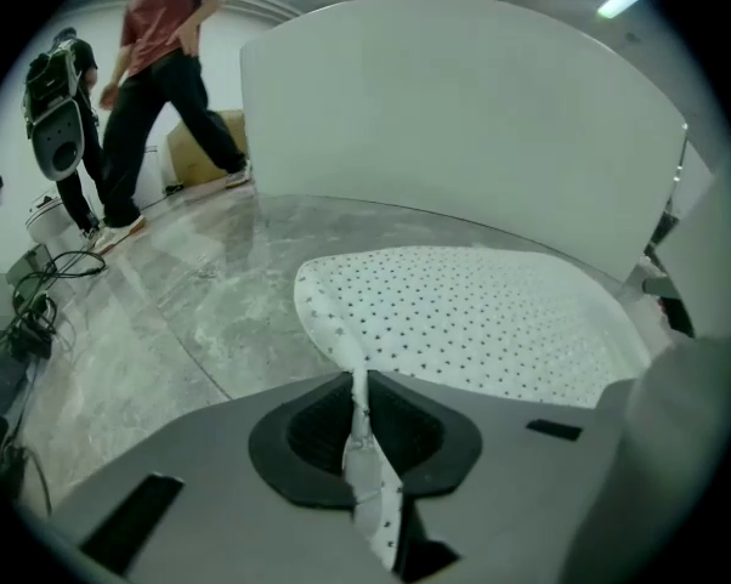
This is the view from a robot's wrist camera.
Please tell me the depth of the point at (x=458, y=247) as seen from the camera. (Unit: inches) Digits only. 11.3
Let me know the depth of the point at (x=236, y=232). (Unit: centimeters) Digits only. 32.4
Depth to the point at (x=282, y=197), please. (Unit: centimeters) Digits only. 50.9
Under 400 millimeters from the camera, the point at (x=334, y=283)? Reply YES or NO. YES
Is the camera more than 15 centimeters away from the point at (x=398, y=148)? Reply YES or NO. YES
